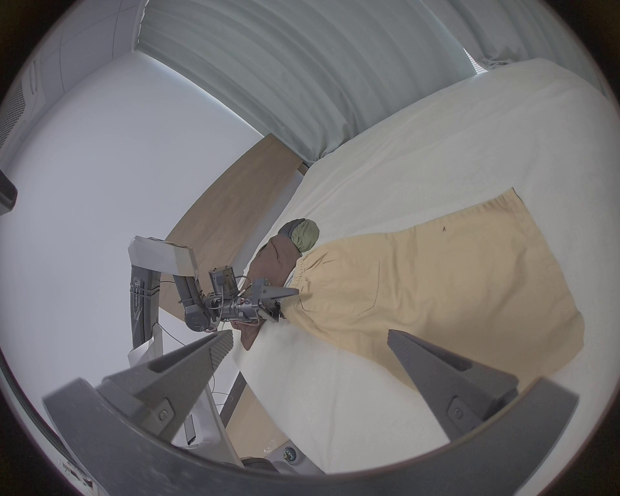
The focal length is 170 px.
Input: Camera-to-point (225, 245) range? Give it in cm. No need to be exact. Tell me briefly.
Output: 94 centimetres.
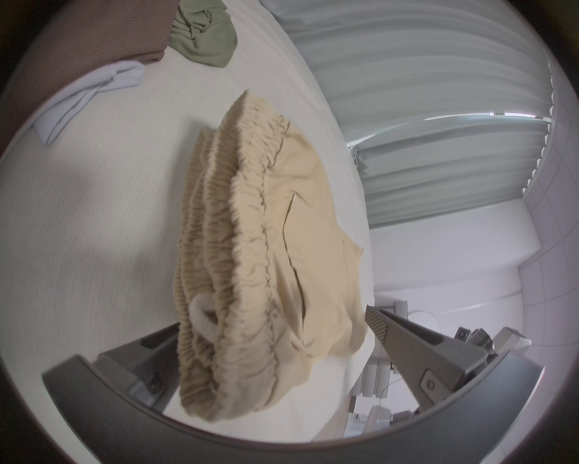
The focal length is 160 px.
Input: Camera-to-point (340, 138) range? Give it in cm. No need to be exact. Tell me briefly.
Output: 82 centimetres.
